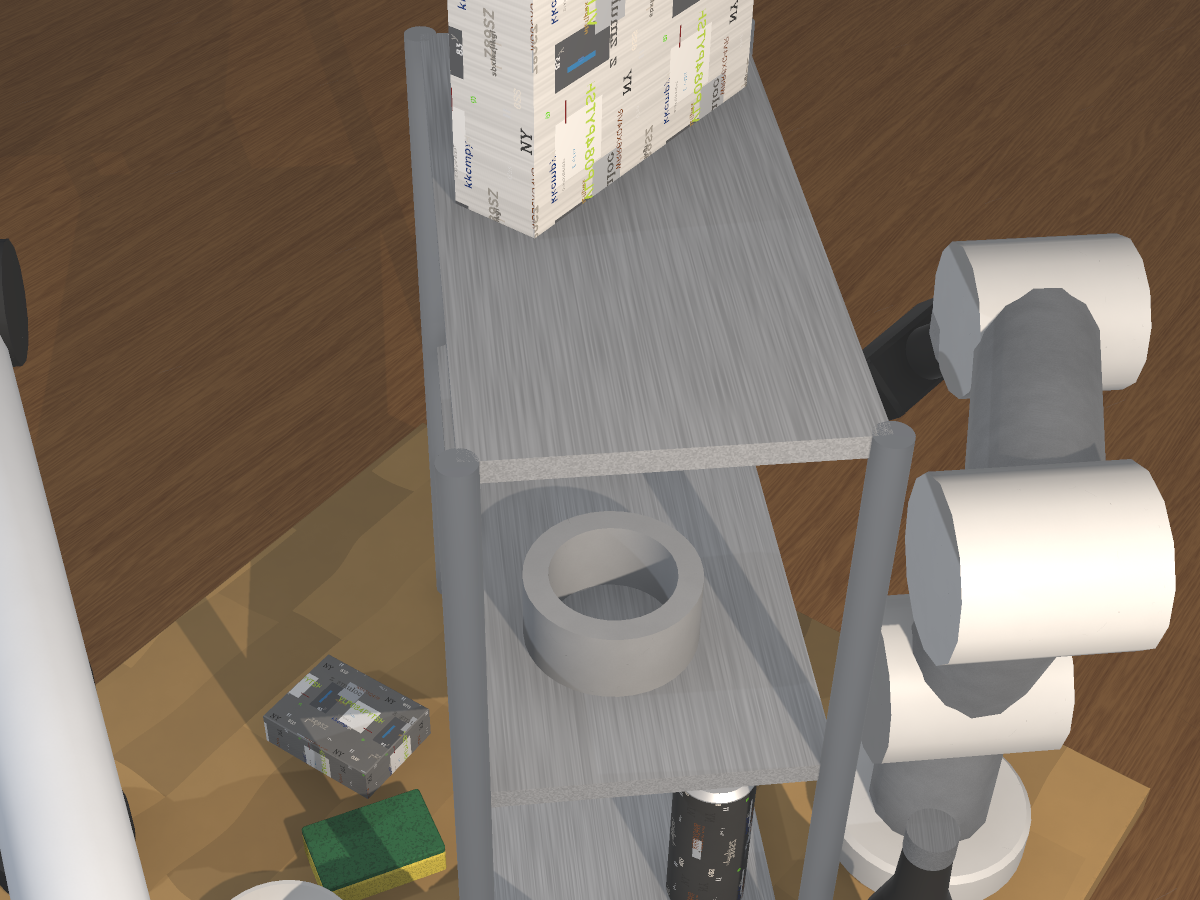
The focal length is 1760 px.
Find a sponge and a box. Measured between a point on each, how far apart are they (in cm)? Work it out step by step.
Sponge: pixel (375, 847), depth ≈ 121.1 cm
Box: pixel (347, 725), depth ≈ 128.9 cm
Difference in the image plane ≈ 7.8 cm
Depth difference = 128.9 - 121.1 = 7.8 cm
Distance = sqrt(difference in the image plane^2 + depth difference^2) = sqrt(7.8^2 + 7.8^2) = 11.0 cm
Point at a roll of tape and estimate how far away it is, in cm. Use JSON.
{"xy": [612, 644], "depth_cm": 98.9}
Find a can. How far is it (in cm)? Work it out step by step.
Pixel: (709, 843)
Edge pixels: (669, 839), (748, 845)
Span in pixels = sqrt((748 - 669)^2 + (845 - 839)^2) = 79 px
Real span ≈ 5.1 cm
Depth = focal length * real span / span in pixels = 1760 * 5.1 / 79 = 113.6 cm
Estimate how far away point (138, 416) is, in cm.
258.0
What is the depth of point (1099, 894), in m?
1.983
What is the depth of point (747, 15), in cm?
103.3
